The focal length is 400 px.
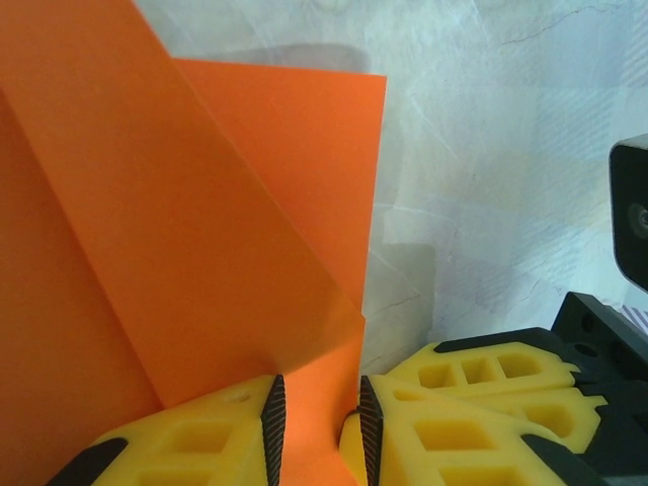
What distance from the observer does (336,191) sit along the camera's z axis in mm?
89

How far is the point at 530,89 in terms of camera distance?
14.4 cm

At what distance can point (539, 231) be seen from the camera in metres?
0.192

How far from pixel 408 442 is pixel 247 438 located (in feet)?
0.082

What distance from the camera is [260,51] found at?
6.9cm

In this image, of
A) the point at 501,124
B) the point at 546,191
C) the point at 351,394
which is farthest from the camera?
the point at 546,191

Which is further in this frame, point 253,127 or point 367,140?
point 367,140

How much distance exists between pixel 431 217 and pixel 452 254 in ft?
0.073

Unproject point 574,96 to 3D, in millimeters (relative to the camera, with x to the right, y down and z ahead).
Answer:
(115, -66, 176)

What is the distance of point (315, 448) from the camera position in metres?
0.109

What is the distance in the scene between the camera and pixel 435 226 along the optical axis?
125 mm

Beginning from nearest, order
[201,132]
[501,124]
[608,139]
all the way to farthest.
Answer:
[201,132] < [501,124] < [608,139]

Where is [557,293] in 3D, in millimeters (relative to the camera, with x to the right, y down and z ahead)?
(148, 30, 244)

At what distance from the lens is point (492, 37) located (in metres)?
0.118

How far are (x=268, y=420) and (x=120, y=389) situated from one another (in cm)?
2.7

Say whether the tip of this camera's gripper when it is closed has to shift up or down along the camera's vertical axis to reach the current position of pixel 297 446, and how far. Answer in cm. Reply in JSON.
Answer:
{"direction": "down", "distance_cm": 1.8}

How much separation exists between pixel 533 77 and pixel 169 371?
0.501 feet

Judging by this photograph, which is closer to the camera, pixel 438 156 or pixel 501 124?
pixel 438 156

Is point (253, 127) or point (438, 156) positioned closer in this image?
point (253, 127)

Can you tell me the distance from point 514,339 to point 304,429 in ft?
0.237

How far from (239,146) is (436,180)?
0.228 ft

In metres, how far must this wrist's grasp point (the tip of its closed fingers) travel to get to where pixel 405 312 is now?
0.045

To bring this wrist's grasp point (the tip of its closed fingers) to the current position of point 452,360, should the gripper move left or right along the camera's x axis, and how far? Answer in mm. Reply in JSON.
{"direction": "right", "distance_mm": 41}

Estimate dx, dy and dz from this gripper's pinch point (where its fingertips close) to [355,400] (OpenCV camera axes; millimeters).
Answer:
(10, 10, 23)

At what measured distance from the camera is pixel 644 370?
109 millimetres

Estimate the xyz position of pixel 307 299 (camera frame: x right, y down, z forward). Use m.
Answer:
(-0.002, 0.012, 0.090)

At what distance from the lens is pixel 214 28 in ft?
0.206
